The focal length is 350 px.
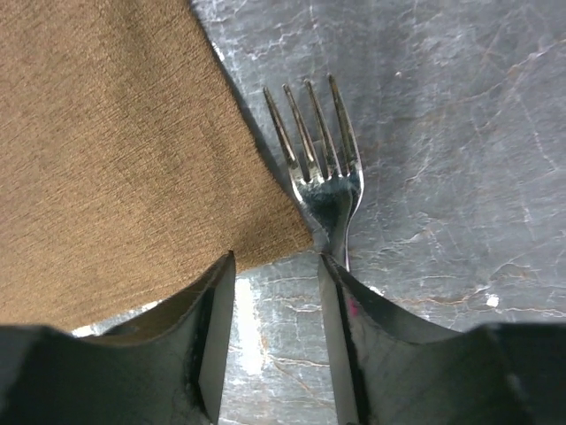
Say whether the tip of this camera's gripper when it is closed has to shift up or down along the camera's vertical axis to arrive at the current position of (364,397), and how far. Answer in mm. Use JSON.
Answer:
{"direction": "down", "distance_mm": 16}

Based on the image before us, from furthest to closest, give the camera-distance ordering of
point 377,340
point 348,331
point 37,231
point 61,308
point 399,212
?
point 61,308 > point 37,231 > point 399,212 > point 348,331 > point 377,340

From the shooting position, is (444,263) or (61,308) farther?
(61,308)

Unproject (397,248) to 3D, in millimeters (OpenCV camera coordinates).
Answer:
(48, 14, 142)

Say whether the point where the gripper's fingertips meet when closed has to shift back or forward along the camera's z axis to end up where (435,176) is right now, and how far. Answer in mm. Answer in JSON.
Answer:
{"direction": "back", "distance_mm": 23}

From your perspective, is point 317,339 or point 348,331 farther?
point 317,339

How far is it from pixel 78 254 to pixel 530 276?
0.682ft

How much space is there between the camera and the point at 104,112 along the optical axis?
13.4 centimetres

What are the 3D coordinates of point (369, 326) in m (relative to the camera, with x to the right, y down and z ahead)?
(0.019, 0.024, 0.073)

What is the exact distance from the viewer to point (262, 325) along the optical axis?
6.98 inches

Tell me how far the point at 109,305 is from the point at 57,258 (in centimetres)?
3.7

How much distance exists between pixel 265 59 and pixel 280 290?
3.97 inches

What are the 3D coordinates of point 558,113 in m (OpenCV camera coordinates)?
(0.089, -0.032, 0.109)

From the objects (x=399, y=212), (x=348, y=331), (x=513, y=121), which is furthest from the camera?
(x=399, y=212)

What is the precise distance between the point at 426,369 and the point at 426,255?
10.3cm

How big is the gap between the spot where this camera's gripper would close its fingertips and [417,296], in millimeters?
64

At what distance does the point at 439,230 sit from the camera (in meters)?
0.14

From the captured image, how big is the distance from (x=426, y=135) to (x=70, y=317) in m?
0.21

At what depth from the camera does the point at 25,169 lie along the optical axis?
0.15m

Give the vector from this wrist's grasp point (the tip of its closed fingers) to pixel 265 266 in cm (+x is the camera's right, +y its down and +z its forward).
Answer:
(-0.5, 0.3, 1.0)

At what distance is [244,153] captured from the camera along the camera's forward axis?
0.13 meters

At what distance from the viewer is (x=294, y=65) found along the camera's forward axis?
0.12 metres

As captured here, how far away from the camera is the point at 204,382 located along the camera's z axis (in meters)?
0.08

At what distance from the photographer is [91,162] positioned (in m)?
0.15

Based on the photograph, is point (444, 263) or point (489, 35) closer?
point (489, 35)

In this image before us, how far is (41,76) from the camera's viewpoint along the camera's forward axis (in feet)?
0.43

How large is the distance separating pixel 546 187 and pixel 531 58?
4.5cm
